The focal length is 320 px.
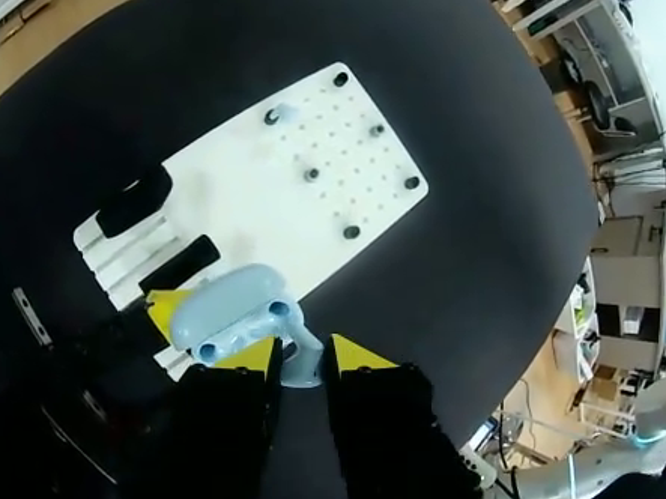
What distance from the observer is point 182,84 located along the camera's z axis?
0.230 m

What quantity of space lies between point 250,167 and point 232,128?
1.48 inches

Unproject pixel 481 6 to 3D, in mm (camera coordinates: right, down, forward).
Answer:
(256, -393, 368)

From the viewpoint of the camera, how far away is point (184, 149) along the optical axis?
22.8cm

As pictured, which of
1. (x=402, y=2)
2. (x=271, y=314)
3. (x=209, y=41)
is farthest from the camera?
(x=402, y=2)

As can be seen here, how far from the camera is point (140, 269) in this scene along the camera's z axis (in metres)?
0.218

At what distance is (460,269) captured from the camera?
0.332 metres

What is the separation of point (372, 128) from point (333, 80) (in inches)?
2.36

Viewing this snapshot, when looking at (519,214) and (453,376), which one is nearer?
(453,376)

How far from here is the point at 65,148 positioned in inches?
7.65

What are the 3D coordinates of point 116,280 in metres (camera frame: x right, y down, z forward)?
(-0.171, 0.028, 0.210)

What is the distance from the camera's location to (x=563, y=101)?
1.797m

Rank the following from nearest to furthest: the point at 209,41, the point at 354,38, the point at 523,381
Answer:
the point at 209,41 < the point at 354,38 < the point at 523,381

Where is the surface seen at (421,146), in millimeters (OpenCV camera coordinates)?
(94, -106, 313)

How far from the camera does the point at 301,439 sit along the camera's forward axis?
271 millimetres

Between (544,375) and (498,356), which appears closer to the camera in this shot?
(498,356)

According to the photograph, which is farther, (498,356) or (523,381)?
(523,381)

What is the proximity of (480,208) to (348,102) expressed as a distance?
19.4 cm

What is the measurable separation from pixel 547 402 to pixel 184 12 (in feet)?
8.302

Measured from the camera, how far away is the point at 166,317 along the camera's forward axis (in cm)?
10.9

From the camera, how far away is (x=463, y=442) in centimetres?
35.0

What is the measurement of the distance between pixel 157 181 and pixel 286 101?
0.133m

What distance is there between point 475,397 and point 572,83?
7.263ft
